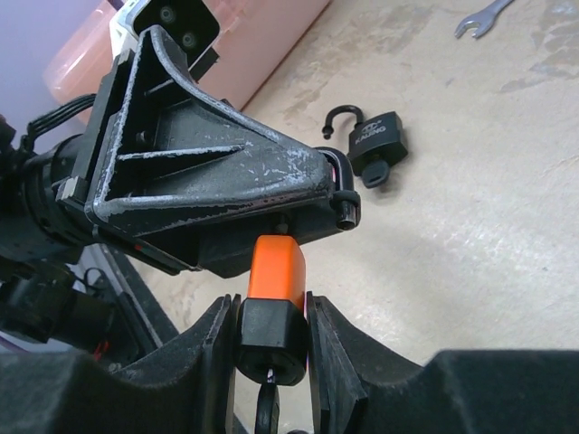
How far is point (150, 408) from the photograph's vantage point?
4.6 centimetres

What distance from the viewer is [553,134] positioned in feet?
0.989

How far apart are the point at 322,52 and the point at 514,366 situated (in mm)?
582

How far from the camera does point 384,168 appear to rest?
1.162ft

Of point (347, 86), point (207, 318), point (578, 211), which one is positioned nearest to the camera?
point (207, 318)

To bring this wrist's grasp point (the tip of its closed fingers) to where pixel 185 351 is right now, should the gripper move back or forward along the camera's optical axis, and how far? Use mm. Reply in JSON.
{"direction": "back", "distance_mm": 65}

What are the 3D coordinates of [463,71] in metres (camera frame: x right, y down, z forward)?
(0.170, -0.142, 0.388)

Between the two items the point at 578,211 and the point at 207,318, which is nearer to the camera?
the point at 207,318

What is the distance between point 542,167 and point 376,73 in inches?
9.15

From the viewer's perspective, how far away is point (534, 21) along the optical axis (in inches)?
14.55

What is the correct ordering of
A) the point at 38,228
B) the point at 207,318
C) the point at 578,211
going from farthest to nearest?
1. the point at 578,211
2. the point at 38,228
3. the point at 207,318

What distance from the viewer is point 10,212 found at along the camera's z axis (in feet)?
0.659

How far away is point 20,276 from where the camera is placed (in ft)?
1.284

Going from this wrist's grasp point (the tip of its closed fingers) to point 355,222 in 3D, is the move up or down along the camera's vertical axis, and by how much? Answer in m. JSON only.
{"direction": "up", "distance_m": 0.026}

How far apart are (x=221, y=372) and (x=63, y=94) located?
1.626 feet

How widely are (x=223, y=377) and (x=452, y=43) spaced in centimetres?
43.5

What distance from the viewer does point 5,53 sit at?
0.579 metres

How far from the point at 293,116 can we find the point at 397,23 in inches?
6.77

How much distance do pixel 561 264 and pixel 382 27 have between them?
0.380 meters

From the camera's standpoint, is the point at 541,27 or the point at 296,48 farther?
the point at 296,48

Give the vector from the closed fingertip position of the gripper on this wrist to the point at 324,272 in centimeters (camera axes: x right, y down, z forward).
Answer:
(3.7, 2.2, 20.9)

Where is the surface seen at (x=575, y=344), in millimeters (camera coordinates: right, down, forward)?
(164, 74, 227)

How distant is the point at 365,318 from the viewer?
0.310 meters

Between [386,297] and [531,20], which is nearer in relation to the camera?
[386,297]

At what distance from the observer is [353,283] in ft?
1.094

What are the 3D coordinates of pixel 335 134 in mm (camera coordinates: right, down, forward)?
(51, -94, 451)

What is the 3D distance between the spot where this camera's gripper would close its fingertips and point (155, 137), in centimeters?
8.3
